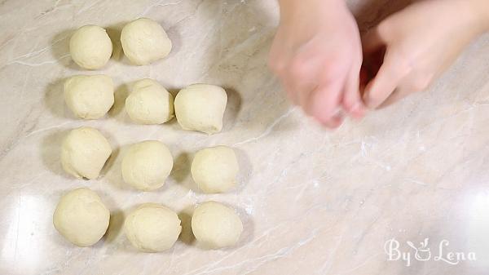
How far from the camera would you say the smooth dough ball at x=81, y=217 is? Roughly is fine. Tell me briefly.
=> The smooth dough ball at x=81, y=217 sits about 826 mm away.
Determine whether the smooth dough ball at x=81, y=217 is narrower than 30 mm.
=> No
